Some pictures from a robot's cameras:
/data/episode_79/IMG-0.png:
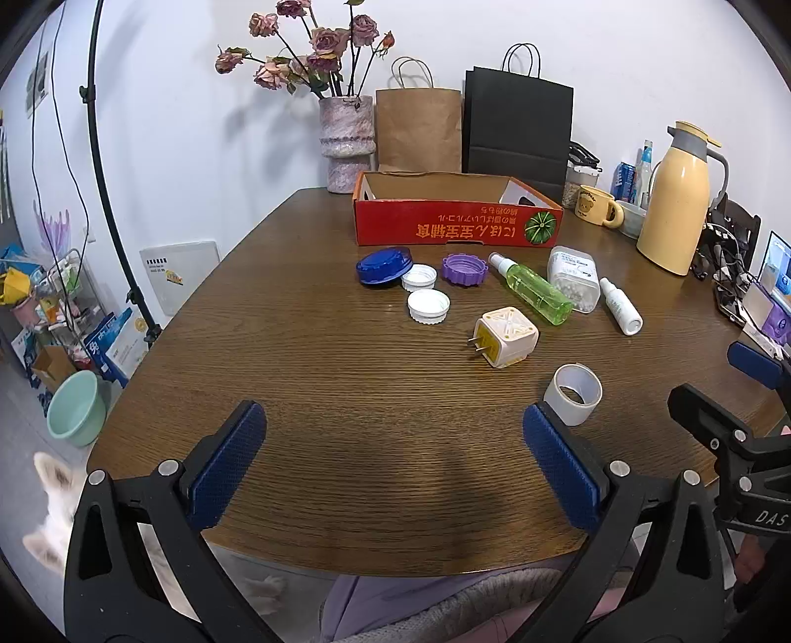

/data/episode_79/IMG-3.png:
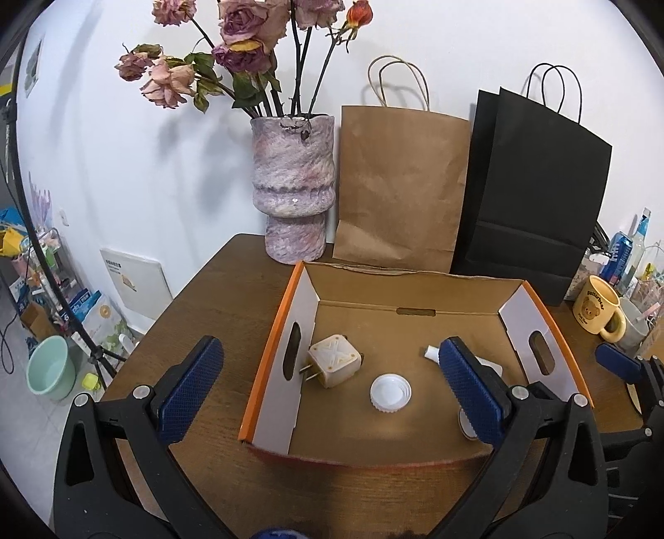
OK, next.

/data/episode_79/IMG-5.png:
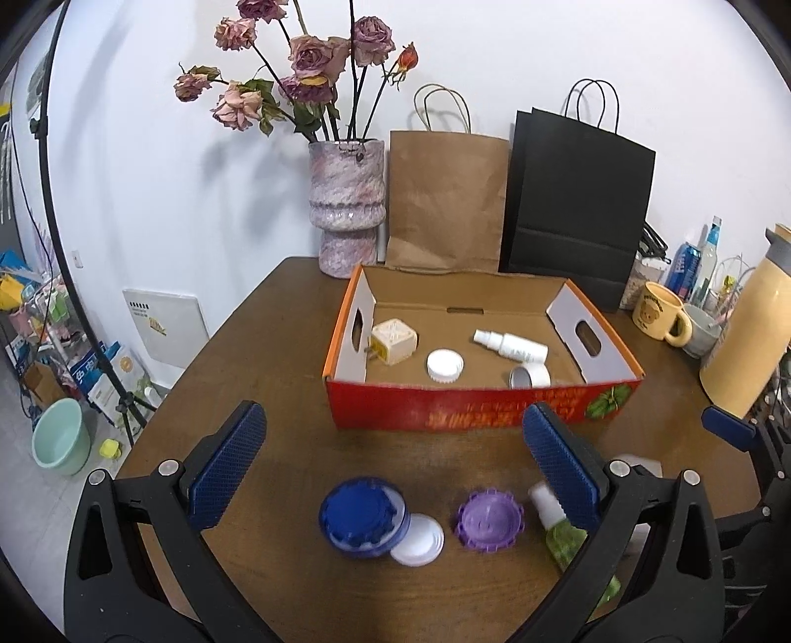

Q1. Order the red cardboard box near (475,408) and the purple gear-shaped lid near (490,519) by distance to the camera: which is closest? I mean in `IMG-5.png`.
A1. In the comparison between the red cardboard box near (475,408) and the purple gear-shaped lid near (490,519), the closer to the camera is the purple gear-shaped lid.

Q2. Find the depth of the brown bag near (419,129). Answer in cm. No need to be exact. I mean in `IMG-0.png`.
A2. Seen from the camera, the brown bag near (419,129) lies at a depth of 62 centimetres.

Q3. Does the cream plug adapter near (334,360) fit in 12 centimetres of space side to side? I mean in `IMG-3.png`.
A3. Yes

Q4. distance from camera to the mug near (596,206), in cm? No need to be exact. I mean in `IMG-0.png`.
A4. The mug near (596,206) sits 57 centimetres from the camera.

